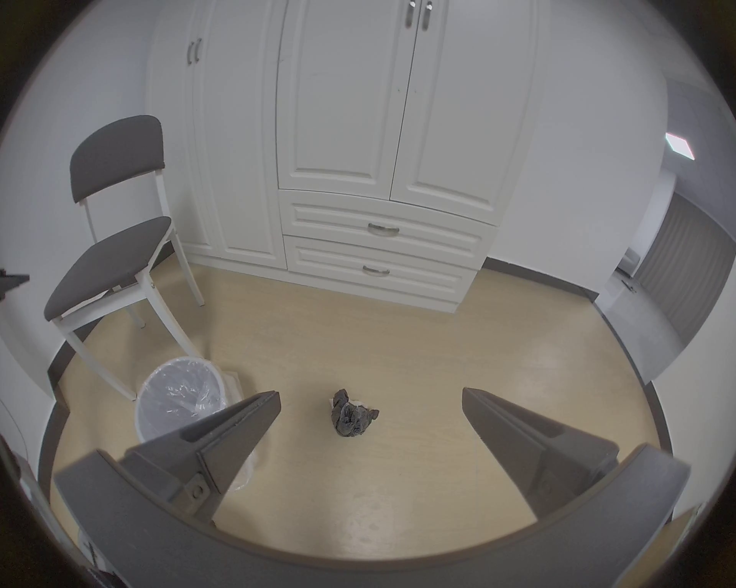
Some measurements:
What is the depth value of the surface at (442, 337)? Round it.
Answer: 79 cm
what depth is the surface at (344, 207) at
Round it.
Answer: 65 cm
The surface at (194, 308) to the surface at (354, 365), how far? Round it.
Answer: 77 cm
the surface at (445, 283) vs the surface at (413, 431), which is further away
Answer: the surface at (445, 283)
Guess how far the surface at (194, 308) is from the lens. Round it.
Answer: 73 cm
